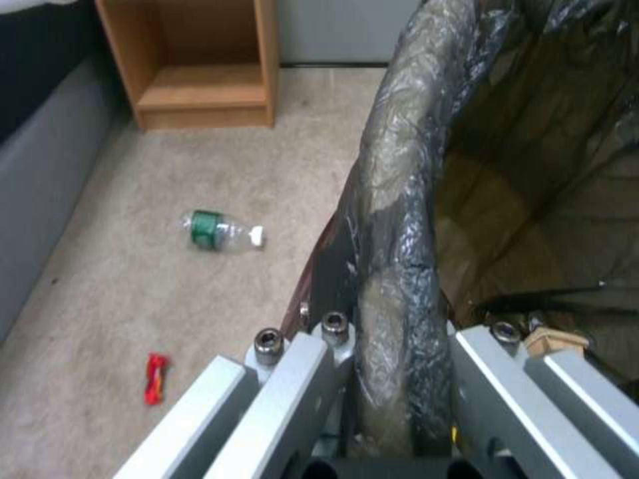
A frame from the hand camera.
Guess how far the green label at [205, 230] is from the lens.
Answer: 26.1 inches
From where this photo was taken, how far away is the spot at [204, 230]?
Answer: 26.1 inches
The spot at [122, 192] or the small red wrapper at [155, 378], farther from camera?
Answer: The spot at [122, 192]
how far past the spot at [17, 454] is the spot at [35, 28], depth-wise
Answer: 5.9 inches
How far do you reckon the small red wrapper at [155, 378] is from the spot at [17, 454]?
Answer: 7.9 inches
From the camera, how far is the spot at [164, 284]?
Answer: 25.5 inches
